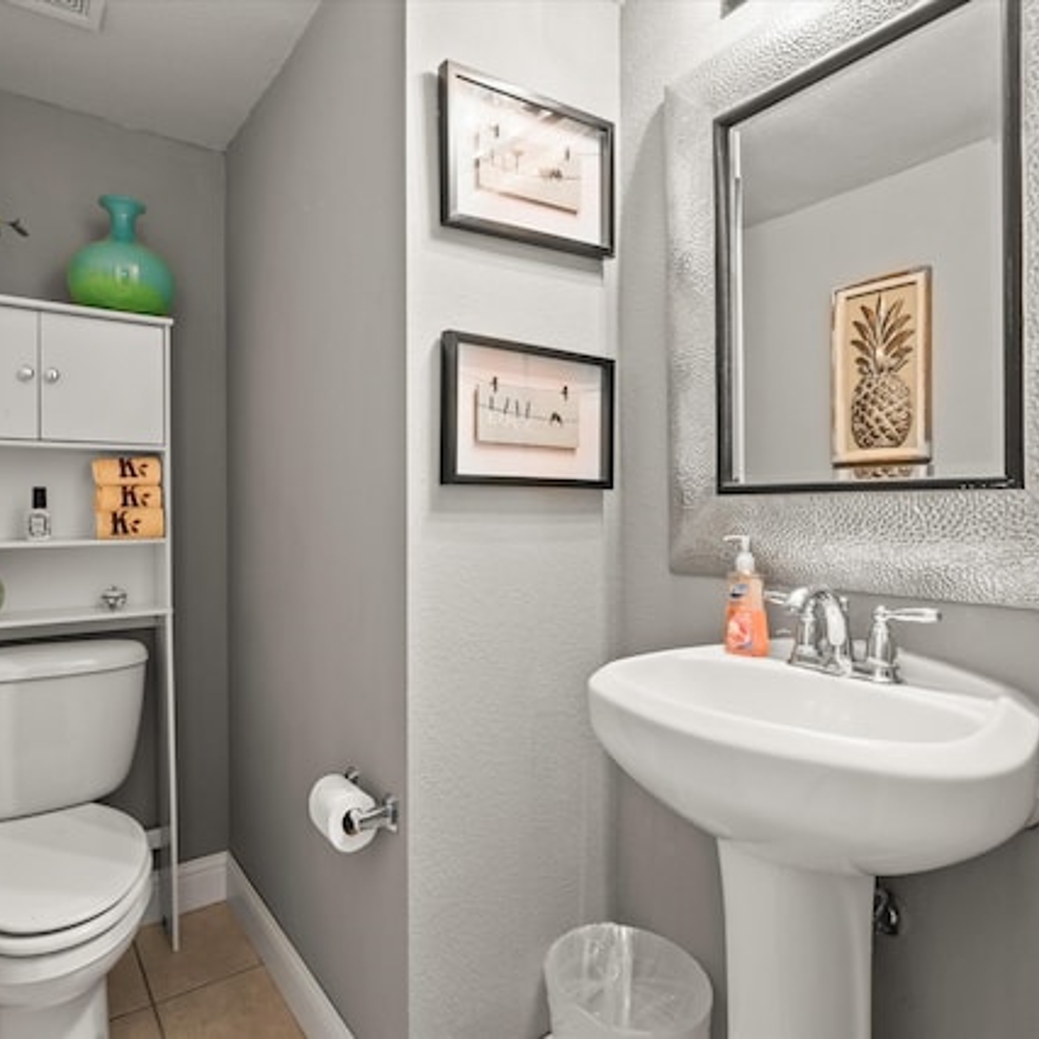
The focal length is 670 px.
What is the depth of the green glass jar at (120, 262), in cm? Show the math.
Edge pixels: (118, 194), (118, 311)
Real size ≈ 30.2 cm
Size in the image = 311 − 194 = 117 px
Depth = focal length × real size ÷ size in the image = 670 × 30.2 ÷ 117 = 172.9 cm
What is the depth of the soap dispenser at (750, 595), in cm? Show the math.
Edge pixels: (746, 534), (746, 656)
Real size ≈ 19.5 cm
Size in the image = 656 − 534 = 122 px
Depth = focal length × real size ÷ size in the image = 670 × 19.5 ÷ 122 = 107.1 cm
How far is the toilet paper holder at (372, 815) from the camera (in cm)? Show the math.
Edge pixels: (351, 766), (351, 835)
Real size ≈ 12.1 cm
Size in the image = 835 − 766 = 69 px
Depth = focal length × real size ÷ size in the image = 670 × 12.1 ÷ 69 = 117.5 cm
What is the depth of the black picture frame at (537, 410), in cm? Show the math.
Edge pixels: (440, 409), (615, 409)
Real size ≈ 32.2 cm
Size in the image = 615 − 440 = 175 px
Depth = focal length × real size ÷ size in the image = 670 × 32.2 ÷ 175 = 123.3 cm
